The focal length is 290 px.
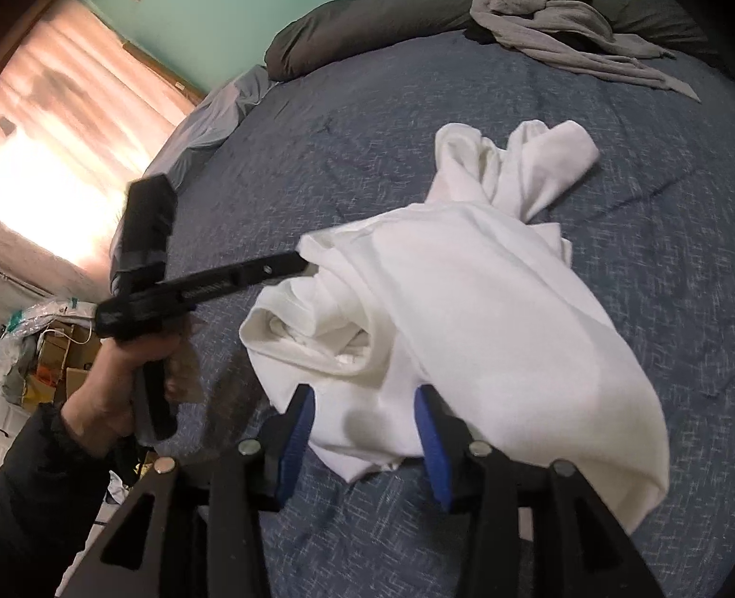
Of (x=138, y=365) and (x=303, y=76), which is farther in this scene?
(x=303, y=76)

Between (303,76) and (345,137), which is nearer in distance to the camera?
(345,137)

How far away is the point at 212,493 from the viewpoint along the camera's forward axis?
5.1 centimetres

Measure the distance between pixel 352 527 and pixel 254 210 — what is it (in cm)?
43.8

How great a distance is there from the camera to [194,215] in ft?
1.97

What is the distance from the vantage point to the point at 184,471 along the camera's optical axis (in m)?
0.06

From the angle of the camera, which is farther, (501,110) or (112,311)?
(501,110)

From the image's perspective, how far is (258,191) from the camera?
1.513 ft

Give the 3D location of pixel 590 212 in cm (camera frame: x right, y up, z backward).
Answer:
(18.3, 7.5, -18.3)

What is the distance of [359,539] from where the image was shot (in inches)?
6.06

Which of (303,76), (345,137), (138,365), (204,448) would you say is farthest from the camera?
(303,76)

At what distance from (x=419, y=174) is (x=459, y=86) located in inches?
8.58

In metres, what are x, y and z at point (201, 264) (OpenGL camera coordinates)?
(-0.285, 0.064, -0.447)

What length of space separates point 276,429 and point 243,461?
18 millimetres

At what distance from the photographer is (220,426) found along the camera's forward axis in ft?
0.85

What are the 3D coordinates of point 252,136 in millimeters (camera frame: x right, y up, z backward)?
(-321, 465, -693)

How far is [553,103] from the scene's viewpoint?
0.25 m

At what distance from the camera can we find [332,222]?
0.32m

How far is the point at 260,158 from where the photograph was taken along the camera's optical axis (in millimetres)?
546

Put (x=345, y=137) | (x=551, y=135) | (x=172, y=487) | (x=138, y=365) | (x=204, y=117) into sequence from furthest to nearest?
1. (x=204, y=117)
2. (x=345, y=137)
3. (x=551, y=135)
4. (x=138, y=365)
5. (x=172, y=487)

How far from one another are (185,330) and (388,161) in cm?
28.0

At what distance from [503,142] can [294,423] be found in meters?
0.32

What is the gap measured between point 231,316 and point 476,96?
1.433 ft
